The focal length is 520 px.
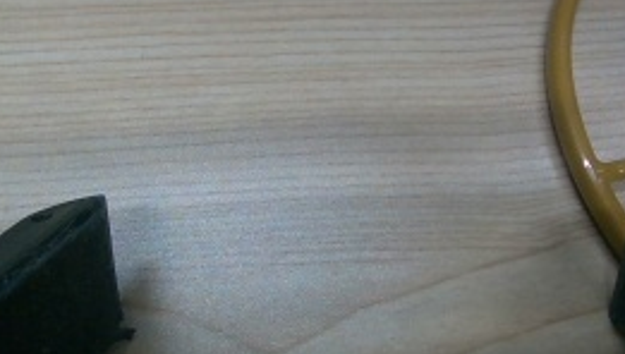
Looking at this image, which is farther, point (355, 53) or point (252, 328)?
point (355, 53)

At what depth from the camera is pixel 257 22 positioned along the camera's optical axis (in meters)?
0.148

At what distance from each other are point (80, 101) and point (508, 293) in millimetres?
118

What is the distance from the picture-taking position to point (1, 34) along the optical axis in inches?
5.61

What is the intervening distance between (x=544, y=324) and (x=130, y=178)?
106 millimetres

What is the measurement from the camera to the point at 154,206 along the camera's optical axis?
0.413 ft

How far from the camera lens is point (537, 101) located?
143mm

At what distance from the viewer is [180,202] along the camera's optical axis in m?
0.127

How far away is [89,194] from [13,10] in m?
0.061

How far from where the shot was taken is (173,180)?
12.8 centimetres

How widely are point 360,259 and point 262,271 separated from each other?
23 mm

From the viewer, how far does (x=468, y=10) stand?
6.06 inches

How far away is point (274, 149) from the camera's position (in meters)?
0.133

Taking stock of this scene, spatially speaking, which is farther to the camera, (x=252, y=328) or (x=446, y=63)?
(x=446, y=63)

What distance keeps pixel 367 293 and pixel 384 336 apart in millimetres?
10

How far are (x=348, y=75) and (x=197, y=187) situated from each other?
0.051 meters

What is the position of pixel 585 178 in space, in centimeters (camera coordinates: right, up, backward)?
(6.8, 0.0, -12.9)

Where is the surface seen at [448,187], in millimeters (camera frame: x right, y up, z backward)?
(35, -3, -132)

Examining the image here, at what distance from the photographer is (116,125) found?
0.133 meters

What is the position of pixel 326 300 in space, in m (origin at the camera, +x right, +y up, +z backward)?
(0.003, -0.029, -0.119)
